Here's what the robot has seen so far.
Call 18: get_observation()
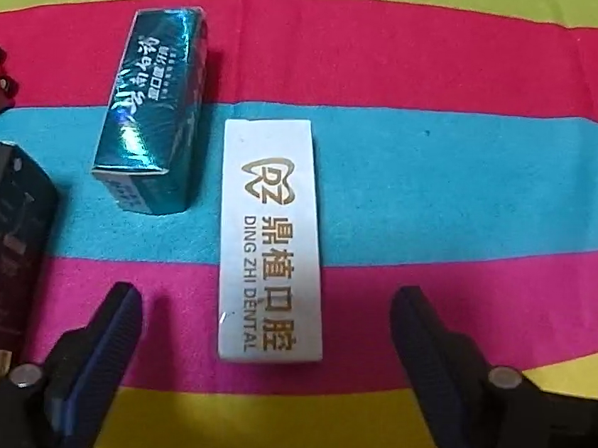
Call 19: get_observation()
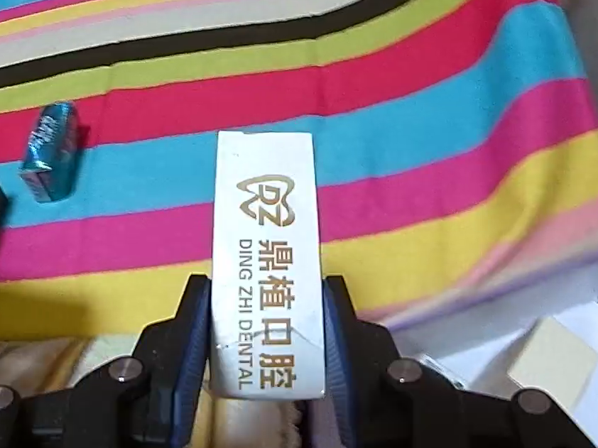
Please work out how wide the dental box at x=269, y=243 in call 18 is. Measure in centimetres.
It's about 3.0 cm across.
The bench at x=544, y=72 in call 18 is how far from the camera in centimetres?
18.2 cm from the camera.
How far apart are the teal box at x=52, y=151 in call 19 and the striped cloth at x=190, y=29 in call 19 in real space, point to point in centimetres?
Approximately 20.8 cm.
